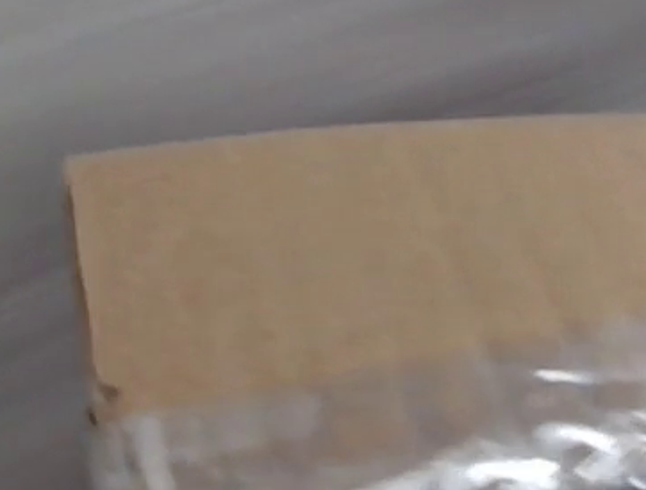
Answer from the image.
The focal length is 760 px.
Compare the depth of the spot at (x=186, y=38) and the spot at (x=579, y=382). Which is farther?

The spot at (x=186, y=38)

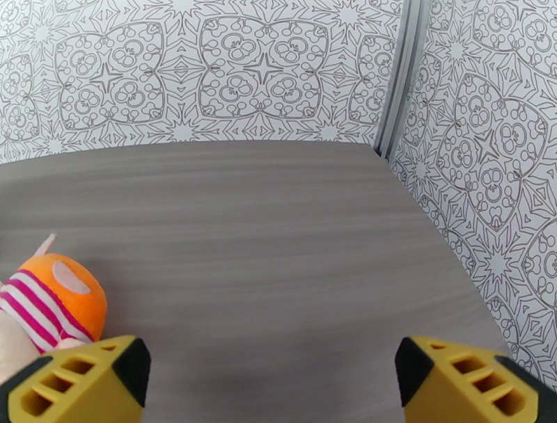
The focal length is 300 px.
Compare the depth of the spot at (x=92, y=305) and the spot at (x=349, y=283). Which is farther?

The spot at (x=349, y=283)

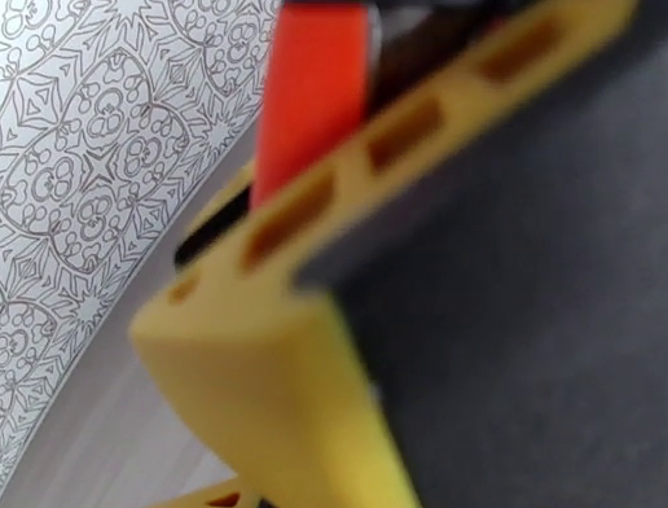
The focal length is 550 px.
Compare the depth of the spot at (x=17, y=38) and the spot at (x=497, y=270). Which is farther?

The spot at (x=17, y=38)

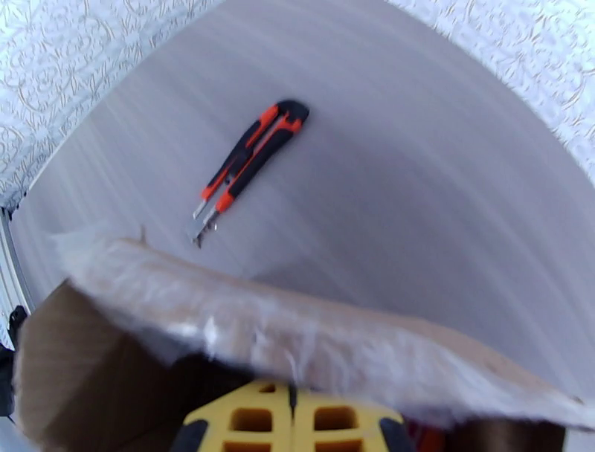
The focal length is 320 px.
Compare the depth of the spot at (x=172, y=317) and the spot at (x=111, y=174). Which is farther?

The spot at (x=111, y=174)

